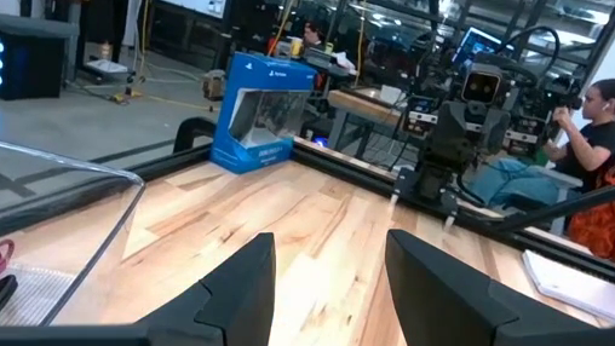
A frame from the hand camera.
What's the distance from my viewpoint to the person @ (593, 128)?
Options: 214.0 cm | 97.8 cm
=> 214.0 cm
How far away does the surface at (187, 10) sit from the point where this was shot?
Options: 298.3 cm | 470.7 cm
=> 470.7 cm
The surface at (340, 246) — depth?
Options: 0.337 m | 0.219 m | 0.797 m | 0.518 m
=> 0.518 m
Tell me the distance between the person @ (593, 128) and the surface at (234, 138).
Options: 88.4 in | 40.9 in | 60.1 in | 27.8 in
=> 88.4 in
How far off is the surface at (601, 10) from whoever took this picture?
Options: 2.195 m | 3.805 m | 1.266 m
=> 3.805 m
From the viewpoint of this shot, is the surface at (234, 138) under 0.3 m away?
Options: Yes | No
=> No
